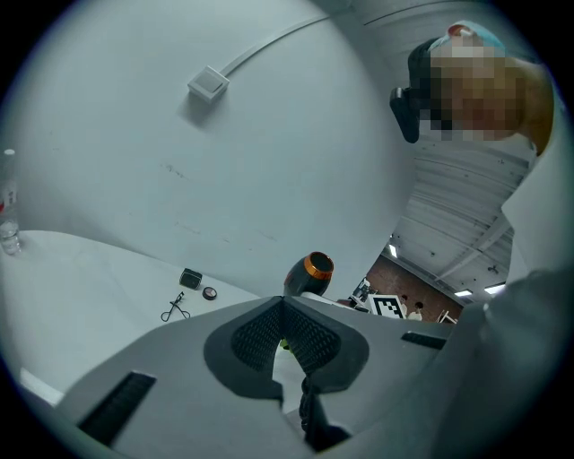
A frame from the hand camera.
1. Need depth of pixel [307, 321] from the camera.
7.6 cm
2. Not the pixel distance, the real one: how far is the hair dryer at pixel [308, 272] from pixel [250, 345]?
17.9 cm
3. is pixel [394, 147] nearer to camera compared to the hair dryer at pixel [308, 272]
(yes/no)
no
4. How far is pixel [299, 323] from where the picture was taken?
8.3 cm
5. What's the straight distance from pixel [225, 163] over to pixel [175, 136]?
17.4 cm
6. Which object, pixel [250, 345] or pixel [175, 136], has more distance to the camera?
pixel [175, 136]
